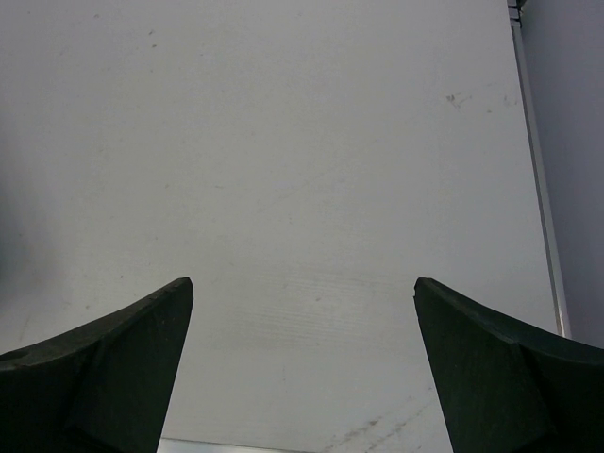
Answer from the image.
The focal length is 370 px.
Seen from the camera, pixel 377,41 lies at a depth of 545 millimetres.
The real-world distance between pixel 101,19 and the counter at pixel 302,142 is approximately 362 millimetres.
Behind pixel 301,344, at a greater camera distance, sits the counter at pixel 302,142, by 89 millimetres.
Pixel 359,439 sits 357 millimetres from the camera.
The Euclidean distance from pixel 234,394 to pixel 544,259 measures 379 millimetres.
Taking depth into account, pixel 301,344 and pixel 359,439 are 105 millimetres apart.
The distance from the camera to pixel 176,313 is 130 millimetres.
